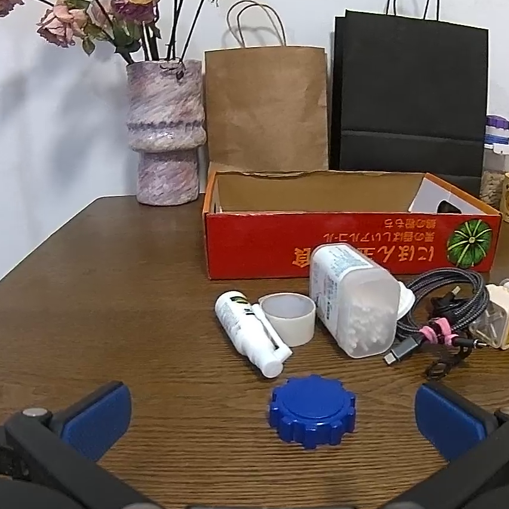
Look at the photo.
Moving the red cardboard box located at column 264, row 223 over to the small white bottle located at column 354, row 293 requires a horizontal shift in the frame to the right.
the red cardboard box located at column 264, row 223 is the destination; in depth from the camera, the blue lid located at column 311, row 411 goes farther
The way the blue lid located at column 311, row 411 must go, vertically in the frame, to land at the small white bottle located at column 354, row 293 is up.
